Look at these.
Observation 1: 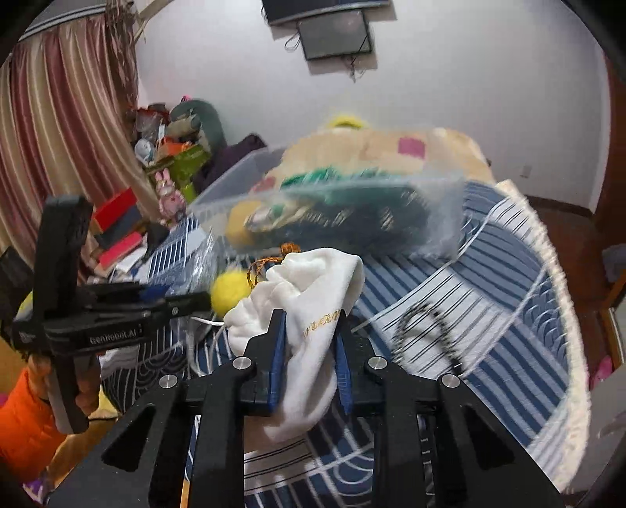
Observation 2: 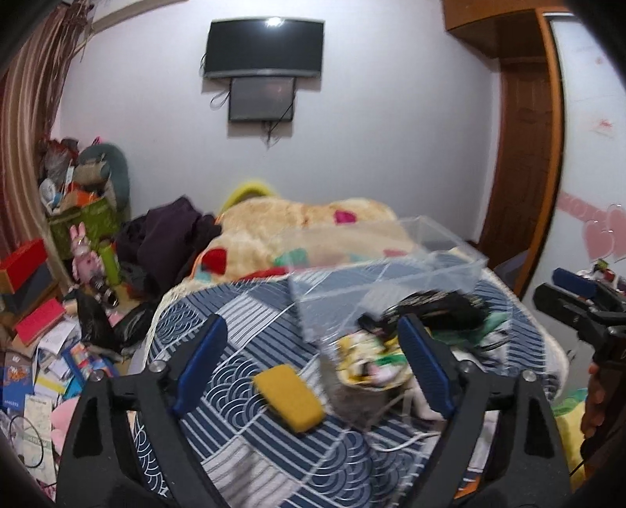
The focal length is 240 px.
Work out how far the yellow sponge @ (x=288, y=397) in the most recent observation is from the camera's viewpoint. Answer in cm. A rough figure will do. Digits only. 17
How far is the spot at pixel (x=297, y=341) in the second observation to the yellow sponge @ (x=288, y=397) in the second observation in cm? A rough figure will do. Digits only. 9
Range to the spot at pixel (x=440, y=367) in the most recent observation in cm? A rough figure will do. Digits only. 7
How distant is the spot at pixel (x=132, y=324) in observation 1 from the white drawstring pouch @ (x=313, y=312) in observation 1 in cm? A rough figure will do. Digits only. 11
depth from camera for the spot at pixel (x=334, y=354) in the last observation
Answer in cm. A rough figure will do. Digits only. 20
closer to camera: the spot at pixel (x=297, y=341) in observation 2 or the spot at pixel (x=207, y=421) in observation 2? spot at pixel (x=207, y=421) in observation 2
